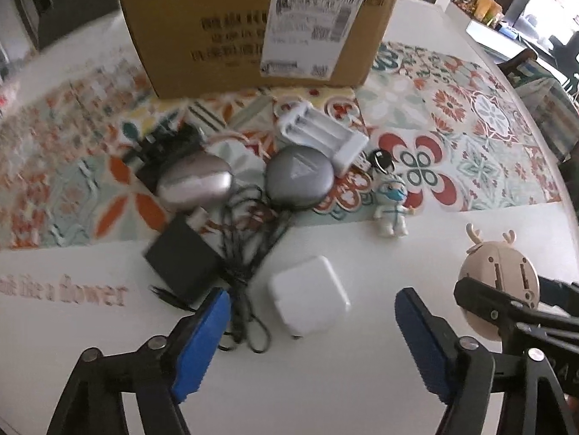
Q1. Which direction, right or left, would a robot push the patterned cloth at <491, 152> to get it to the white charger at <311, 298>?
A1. Left

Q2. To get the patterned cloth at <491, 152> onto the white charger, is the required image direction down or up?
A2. Down

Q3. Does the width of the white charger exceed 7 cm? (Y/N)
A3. N

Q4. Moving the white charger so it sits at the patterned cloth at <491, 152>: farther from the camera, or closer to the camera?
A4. Farther

